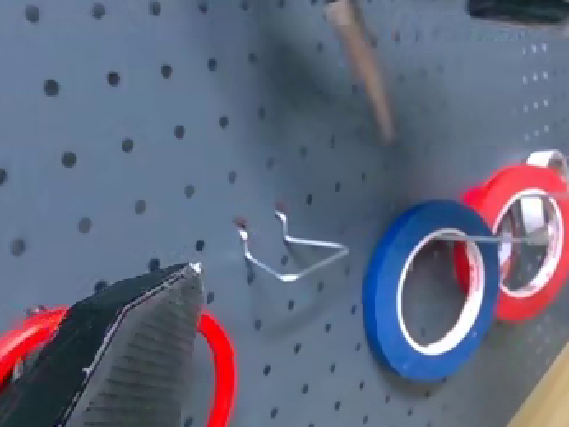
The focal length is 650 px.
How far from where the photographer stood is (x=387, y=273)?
0.358 metres

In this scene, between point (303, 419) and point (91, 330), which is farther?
point (303, 419)

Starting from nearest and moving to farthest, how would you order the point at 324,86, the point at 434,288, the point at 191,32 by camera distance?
the point at 191,32 < the point at 324,86 < the point at 434,288

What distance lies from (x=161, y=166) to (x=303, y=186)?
3.26 inches

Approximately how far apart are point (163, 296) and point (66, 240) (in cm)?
15.2

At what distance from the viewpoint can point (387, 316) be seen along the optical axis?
0.363 meters

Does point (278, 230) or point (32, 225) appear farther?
point (278, 230)

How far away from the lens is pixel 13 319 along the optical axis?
220mm

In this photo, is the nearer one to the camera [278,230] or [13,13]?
[13,13]

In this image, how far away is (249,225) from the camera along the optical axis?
294mm

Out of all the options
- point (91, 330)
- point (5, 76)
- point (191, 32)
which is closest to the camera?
point (91, 330)

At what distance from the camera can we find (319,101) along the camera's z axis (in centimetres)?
32.2

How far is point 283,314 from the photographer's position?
1.033 ft

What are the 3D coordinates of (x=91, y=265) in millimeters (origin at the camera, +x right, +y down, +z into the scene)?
(-68, 19, 239)

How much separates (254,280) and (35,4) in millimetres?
143

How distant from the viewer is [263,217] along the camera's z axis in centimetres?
30.1

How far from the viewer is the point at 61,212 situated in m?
0.230

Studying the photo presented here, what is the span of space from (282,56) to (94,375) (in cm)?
24.8

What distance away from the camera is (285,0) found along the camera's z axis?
0.985 feet

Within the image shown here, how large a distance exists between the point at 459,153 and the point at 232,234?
7.98 inches

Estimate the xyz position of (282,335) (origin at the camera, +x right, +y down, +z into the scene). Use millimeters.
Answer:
(-1, 60, 315)

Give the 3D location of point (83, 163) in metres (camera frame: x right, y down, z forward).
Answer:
(-0.069, -0.017, 0.235)

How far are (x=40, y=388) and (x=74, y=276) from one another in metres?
0.171
